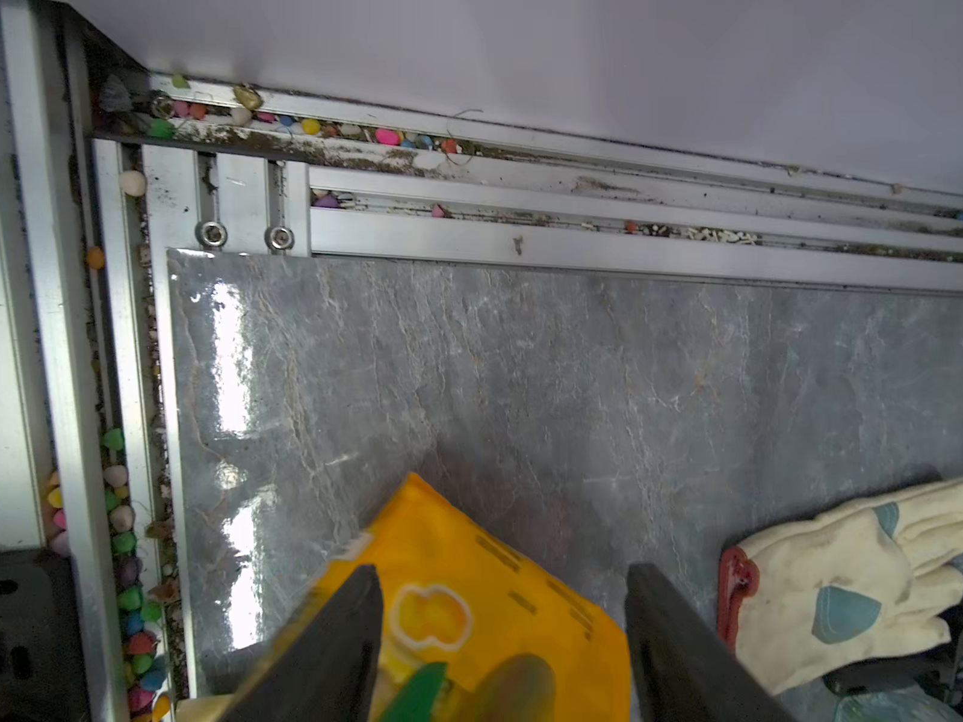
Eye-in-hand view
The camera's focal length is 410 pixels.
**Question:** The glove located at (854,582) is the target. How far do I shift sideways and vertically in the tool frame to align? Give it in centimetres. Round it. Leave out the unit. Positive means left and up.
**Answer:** [-26, -19]

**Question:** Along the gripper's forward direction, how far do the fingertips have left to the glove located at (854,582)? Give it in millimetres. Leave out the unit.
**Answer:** 134

